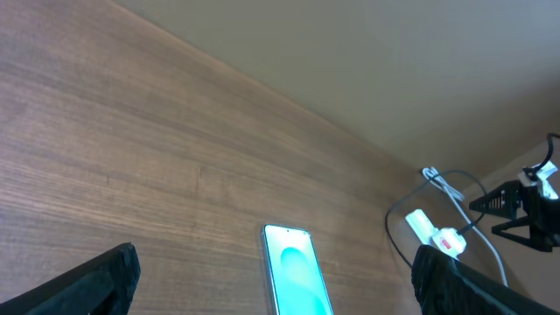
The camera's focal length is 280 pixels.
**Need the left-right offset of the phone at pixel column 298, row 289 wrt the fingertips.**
2.0 centimetres to the right.

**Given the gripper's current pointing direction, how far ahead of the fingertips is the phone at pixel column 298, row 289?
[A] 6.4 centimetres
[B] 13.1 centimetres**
[B] 13.1 centimetres

